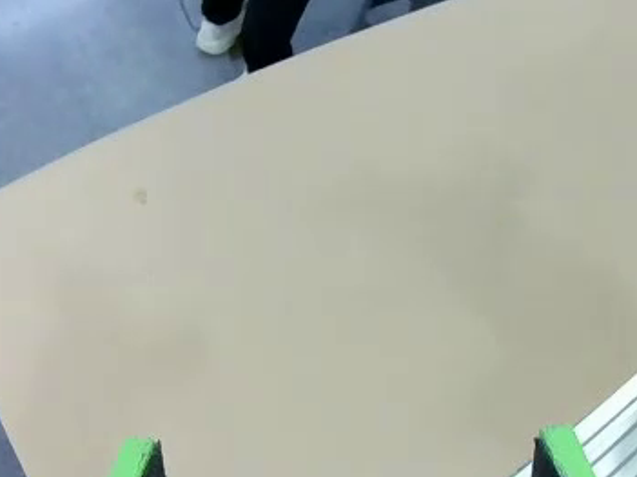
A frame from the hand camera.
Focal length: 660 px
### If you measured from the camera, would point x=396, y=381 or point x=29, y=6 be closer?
point x=396, y=381

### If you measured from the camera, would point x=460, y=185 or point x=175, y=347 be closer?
point x=175, y=347

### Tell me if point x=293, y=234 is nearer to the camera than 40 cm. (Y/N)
N

